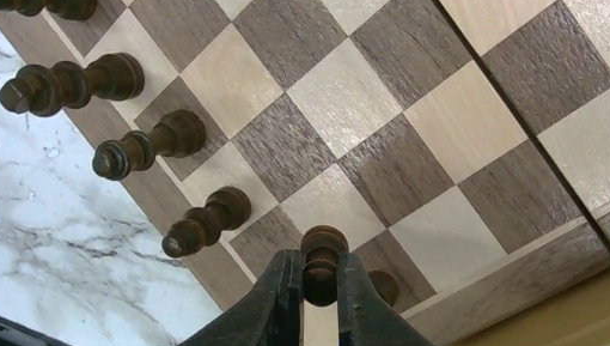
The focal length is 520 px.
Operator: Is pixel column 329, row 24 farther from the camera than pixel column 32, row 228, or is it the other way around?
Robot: Pixel column 32, row 228
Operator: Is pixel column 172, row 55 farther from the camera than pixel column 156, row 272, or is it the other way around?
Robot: Pixel column 156, row 272
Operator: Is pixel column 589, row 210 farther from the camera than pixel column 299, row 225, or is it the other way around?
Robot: Pixel column 299, row 225
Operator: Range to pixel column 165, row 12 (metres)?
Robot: Around 0.194 metres
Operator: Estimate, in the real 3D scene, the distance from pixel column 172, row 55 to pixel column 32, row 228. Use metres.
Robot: Around 0.148 metres
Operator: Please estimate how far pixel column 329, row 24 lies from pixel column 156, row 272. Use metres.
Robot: Around 0.157 metres
